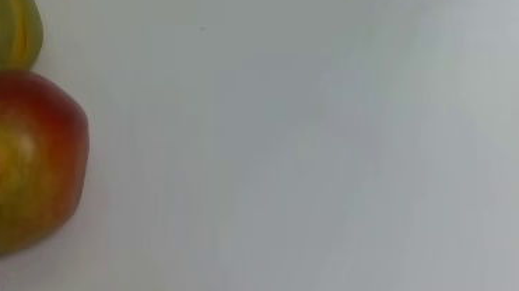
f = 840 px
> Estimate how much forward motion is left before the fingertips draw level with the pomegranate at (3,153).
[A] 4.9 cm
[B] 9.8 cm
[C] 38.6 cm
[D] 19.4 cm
D
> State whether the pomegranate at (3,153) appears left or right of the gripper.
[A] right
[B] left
B
